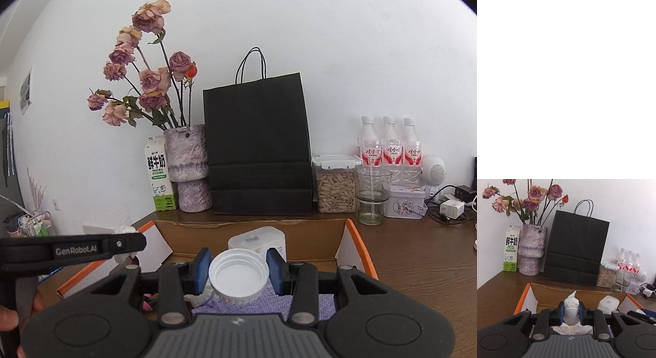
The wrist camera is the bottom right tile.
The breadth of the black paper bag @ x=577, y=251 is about 249 mm.
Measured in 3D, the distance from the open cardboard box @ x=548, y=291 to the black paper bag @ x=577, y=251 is 253 mm.
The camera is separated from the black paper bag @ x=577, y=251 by 487 mm.
